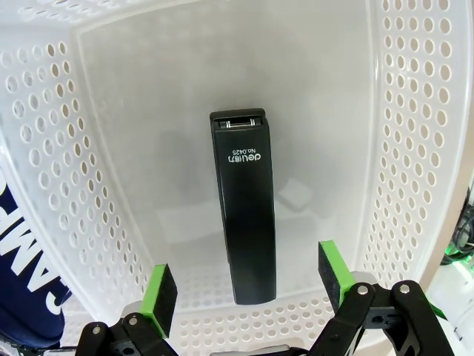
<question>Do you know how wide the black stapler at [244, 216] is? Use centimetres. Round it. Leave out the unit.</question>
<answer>3</answer>
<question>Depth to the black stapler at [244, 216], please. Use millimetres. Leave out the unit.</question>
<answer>139</answer>
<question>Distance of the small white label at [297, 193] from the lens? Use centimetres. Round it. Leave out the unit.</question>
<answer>19</answer>
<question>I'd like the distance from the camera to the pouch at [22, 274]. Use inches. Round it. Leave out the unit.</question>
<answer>6</answer>
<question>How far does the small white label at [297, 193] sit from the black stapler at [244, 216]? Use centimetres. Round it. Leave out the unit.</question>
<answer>7</answer>
